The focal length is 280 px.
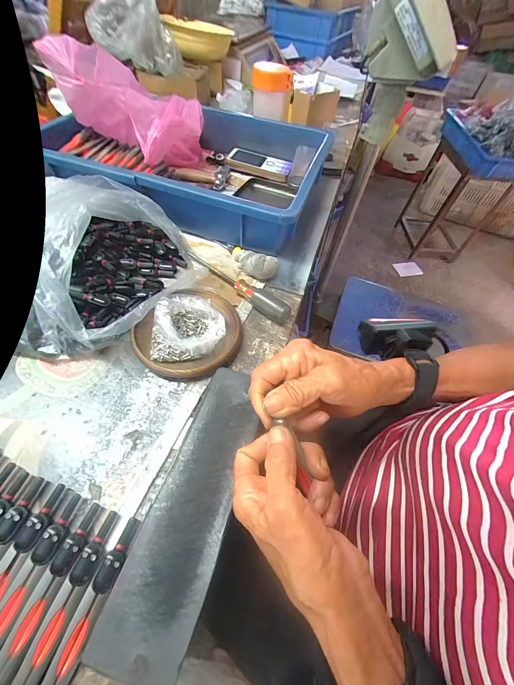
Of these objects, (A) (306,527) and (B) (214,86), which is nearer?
(A) (306,527)

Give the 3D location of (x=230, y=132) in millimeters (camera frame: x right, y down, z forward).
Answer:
(-50, -395, 526)

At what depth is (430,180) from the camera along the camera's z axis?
1.669m

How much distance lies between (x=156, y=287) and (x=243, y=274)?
4.53 inches

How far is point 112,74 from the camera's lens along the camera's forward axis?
39.9 cm

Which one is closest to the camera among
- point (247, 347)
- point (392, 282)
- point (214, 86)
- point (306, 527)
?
point (306, 527)

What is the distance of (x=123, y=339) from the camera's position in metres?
0.310

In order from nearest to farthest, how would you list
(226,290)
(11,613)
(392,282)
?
(11,613)
(226,290)
(392,282)

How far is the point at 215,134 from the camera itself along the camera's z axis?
0.532m

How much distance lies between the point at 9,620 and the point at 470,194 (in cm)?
215.8

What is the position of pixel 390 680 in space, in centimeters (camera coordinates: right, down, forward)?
(6.5, 16.4, 13.5)

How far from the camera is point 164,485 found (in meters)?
0.220

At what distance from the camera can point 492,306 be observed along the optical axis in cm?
129.9

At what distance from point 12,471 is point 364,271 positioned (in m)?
1.501

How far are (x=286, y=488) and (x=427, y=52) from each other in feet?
2.243

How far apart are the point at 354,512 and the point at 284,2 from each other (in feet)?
5.250

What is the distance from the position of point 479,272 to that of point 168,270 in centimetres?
166.2

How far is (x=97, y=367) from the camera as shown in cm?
29.3

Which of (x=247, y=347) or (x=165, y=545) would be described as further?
(x=247, y=347)

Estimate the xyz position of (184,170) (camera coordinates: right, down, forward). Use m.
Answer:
(-0.126, -0.300, 0.488)

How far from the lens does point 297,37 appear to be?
1079 mm

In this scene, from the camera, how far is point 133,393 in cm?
27.5
